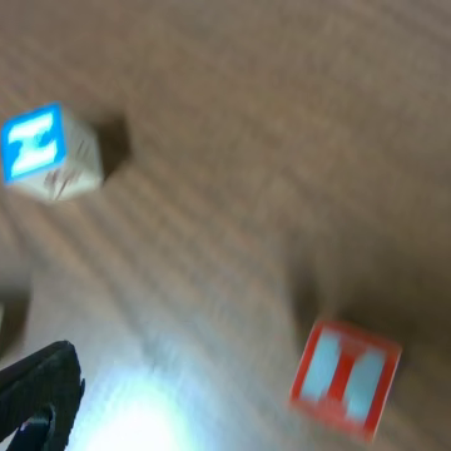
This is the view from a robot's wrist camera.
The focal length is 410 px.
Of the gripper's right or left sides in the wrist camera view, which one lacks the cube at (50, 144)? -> Right.
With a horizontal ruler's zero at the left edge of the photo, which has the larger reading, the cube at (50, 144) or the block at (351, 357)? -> The block.
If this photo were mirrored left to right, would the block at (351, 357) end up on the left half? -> Yes.
